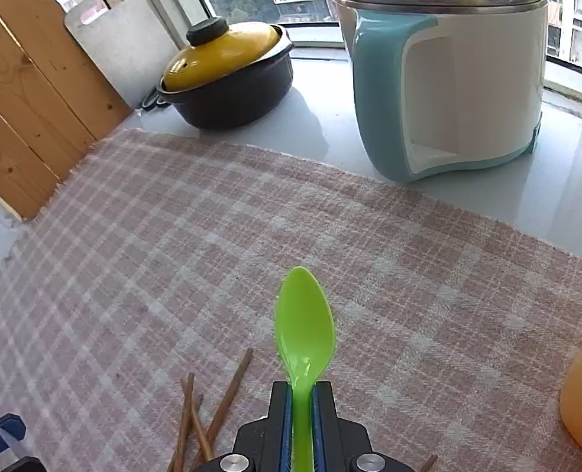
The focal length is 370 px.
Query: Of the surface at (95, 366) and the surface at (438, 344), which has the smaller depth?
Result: The surface at (438, 344).
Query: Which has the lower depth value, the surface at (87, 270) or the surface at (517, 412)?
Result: The surface at (517, 412).
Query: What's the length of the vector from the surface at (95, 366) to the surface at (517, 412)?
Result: Approx. 32.7 cm.
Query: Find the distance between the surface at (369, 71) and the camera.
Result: Approx. 19.5 cm.
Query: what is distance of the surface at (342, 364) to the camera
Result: Approx. 21.3 cm.
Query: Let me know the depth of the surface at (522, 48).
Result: Approx. 18.2 cm.
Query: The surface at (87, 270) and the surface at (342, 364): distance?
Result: Approx. 29.7 cm.
